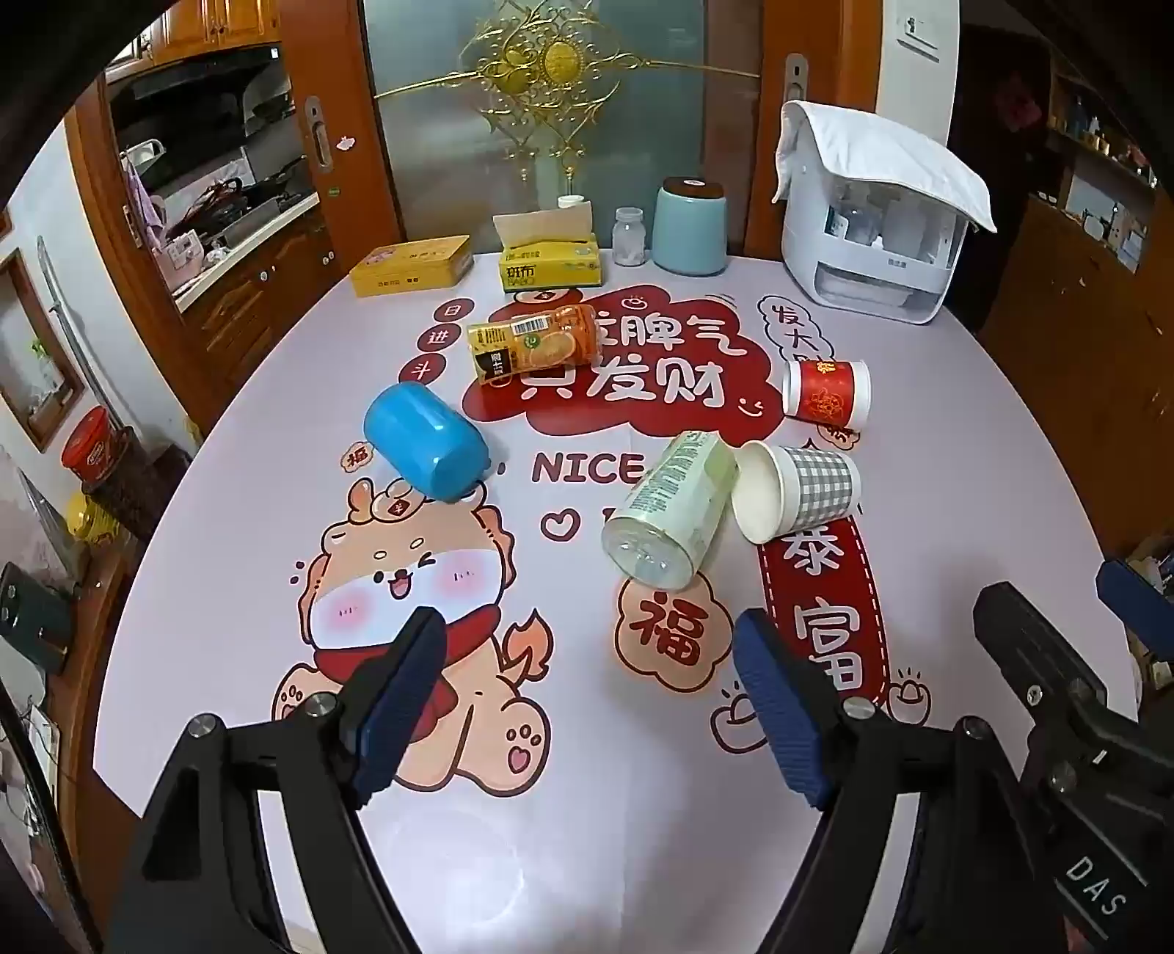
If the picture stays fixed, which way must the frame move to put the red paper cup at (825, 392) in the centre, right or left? Right.
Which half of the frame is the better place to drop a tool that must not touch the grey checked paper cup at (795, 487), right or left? Left.
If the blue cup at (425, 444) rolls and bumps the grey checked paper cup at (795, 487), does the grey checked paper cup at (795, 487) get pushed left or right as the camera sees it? Right.
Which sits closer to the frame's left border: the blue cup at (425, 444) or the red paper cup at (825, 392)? The blue cup.
